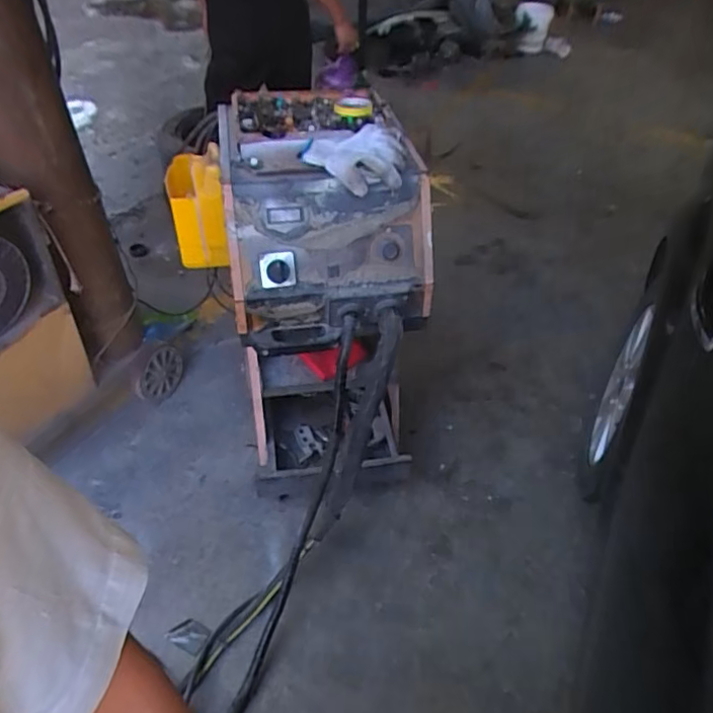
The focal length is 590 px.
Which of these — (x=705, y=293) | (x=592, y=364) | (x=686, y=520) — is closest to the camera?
(x=705, y=293)

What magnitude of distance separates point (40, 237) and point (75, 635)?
1.258 meters

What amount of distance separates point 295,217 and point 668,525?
105.8 cm

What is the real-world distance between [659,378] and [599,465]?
0.336 m

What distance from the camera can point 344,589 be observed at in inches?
54.20

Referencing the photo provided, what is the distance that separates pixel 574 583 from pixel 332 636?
57.4cm

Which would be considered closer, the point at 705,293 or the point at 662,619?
the point at 705,293

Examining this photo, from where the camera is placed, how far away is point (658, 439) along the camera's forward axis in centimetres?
128.1

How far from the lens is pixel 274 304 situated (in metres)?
1.071

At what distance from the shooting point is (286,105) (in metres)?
1.168

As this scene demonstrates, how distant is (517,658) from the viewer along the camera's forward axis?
4.183ft

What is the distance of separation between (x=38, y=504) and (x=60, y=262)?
121.3cm

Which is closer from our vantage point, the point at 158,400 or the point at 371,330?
the point at 371,330

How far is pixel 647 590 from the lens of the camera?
1.302 meters

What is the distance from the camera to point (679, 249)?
1481mm

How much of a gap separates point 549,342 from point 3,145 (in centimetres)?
156.1

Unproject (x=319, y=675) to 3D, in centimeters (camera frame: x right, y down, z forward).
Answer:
(-7.9, 68.2, 125.2)

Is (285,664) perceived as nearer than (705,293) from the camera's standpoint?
No

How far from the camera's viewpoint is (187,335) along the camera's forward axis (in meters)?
1.938

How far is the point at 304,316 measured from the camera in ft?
3.611

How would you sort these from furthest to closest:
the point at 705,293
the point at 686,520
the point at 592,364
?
1. the point at 592,364
2. the point at 686,520
3. the point at 705,293

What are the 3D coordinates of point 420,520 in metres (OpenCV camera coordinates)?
(0.165, 0.421, 1.506)

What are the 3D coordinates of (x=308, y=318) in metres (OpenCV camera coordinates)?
(-0.091, -0.072, 1.105)
